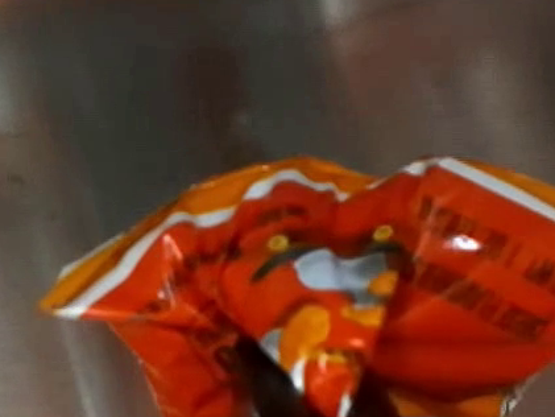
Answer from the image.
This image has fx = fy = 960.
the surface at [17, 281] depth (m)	0.217
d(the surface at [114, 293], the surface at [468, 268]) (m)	0.055
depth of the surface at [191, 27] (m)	0.209
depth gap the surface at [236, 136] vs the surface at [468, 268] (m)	0.069
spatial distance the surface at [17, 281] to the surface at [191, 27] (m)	0.069
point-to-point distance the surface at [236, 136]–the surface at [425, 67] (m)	0.043
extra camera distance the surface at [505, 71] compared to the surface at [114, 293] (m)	0.067
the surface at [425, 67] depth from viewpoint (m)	0.219
